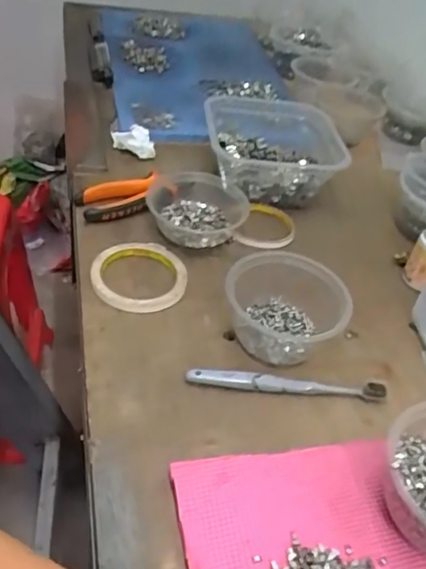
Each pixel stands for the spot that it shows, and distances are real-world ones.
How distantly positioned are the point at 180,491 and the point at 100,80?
669mm

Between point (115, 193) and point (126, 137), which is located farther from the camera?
point (126, 137)

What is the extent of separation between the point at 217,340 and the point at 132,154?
12.82 inches

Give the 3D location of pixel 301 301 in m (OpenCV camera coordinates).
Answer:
(0.092, 0.017, 0.577)

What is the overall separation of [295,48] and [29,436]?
0.88 metres

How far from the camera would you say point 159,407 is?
1.527 ft

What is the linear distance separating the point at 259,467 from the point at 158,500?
81mm

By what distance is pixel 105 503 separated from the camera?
400mm

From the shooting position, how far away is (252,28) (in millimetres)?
1085

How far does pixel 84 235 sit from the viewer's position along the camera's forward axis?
0.62 metres

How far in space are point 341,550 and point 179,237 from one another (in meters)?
0.34

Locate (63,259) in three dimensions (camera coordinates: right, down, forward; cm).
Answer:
(-40.9, -6.9, 151.8)

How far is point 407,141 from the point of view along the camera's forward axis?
888 mm

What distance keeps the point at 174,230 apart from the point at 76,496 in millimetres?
732

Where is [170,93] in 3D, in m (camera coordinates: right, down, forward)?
(-0.066, -0.295, 0.863)

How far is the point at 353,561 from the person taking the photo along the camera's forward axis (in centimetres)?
38.1

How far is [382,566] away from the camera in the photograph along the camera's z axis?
1.261 ft

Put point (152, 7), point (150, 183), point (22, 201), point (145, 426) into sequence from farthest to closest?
point (22, 201), point (152, 7), point (150, 183), point (145, 426)

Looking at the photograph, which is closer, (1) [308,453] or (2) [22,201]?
(1) [308,453]

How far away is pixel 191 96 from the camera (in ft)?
2.84

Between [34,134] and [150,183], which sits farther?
[34,134]

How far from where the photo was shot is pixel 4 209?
1018 millimetres

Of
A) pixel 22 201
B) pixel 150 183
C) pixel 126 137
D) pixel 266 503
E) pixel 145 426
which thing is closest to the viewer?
pixel 266 503
